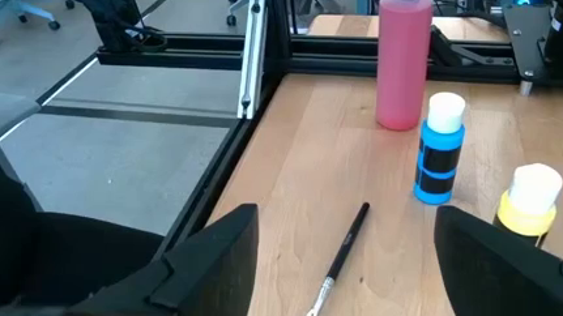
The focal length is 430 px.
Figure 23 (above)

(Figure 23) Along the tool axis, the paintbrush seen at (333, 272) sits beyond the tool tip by 17.6 cm.
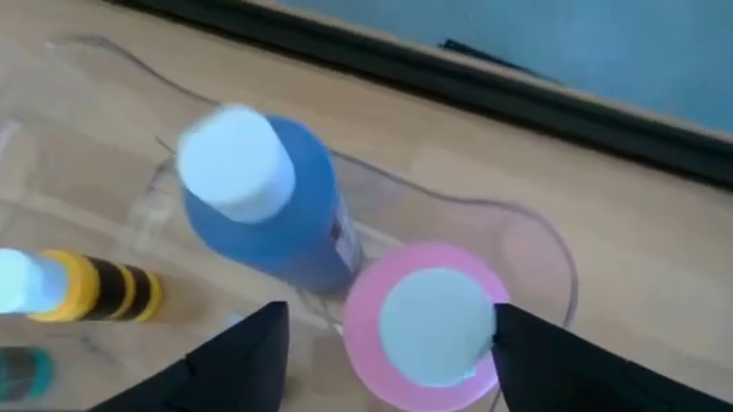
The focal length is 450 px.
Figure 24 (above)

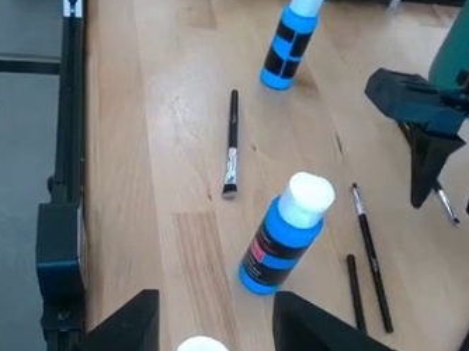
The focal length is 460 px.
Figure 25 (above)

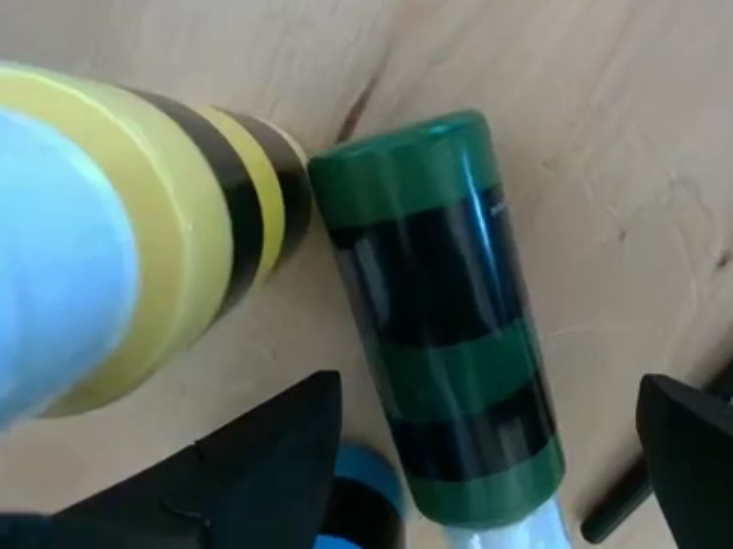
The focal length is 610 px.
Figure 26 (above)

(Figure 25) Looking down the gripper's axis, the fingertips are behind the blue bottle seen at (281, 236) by 16.1 cm.
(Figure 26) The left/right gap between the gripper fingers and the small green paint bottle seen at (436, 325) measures 0.9 cm left.
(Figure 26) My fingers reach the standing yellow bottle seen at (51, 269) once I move 3.7 cm left, 4.2 cm up and 5.6 cm back.
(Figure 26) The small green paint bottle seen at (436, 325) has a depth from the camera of 10.5 cm.
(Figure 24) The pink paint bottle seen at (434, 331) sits 1.2 cm from the gripper's fingertips.
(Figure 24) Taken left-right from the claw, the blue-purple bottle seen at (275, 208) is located 3.3 cm left.
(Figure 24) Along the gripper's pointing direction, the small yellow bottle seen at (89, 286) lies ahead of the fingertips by 9.7 cm.
